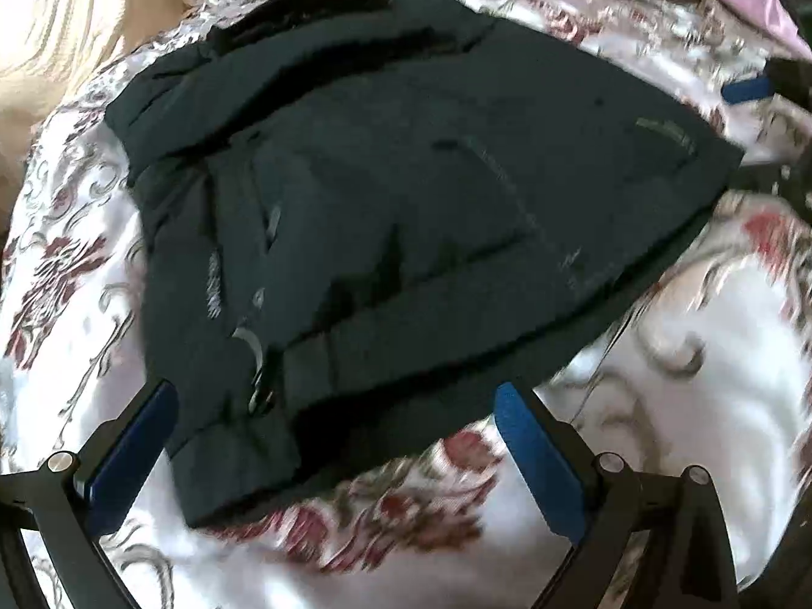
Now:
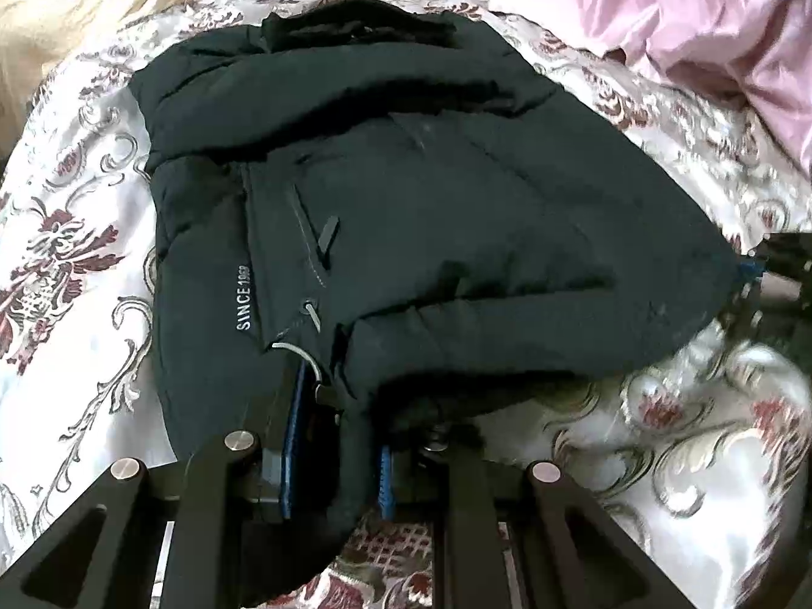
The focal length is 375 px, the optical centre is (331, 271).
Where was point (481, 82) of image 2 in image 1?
[414, 32]
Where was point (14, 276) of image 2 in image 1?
[25, 299]
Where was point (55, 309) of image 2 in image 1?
[56, 311]
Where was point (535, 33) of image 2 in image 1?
out of view
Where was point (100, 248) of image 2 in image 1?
[91, 255]
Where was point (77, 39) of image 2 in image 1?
[57, 96]
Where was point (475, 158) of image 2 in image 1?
[412, 95]
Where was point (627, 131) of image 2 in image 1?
[581, 43]
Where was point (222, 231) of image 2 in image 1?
[186, 213]
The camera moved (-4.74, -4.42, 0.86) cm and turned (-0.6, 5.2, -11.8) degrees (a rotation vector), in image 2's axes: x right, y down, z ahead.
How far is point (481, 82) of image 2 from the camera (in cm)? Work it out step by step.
Same point in image 1: (414, 32)
Lens distortion: too large to triangulate
Depth ≈ 35.4 cm
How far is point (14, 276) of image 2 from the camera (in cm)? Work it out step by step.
Same point in image 1: (25, 299)
Lens distortion: too large to triangulate
Depth ≈ 24.9 cm
